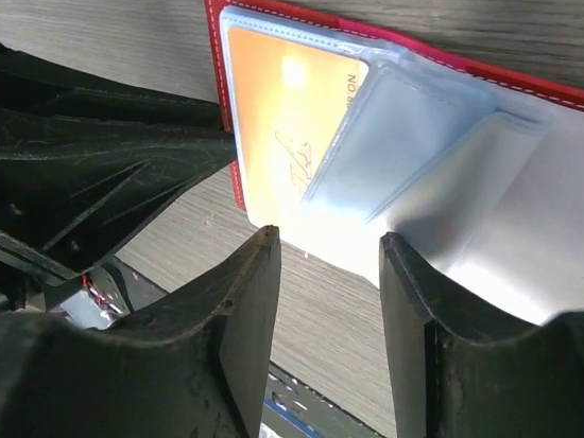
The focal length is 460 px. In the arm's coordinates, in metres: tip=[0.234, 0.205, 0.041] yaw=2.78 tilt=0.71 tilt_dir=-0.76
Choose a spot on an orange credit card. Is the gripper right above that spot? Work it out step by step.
Orange credit card: pixel (296, 82)
Where the gripper would land: (355, 214)
Offset right in the image ≈ -0.026 m
Offset up in the image ≈ 0.041 m
Image right, in the arm's axes = (cos(yaw), sin(yaw)) = (cos(2.78), sin(2.78)) = (-0.935, 0.354)
Image up, in the arm's axes = (-sin(yaw), cos(yaw)) = (-0.354, -0.935)
Move = offset right × image right + offset up × image up = -0.026 × (-0.935, 0.354) + 0.041 × (-0.354, -0.935) = (0.010, -0.048) m
Target = tip + move = (0.234, 0.205) + (0.010, -0.048) = (0.244, 0.157) m
Length of the move = √(0.010² + (-0.048)²) = 0.049 m
Lined up (within 0.02 m)? 0.049 ≥ 0.02, so no
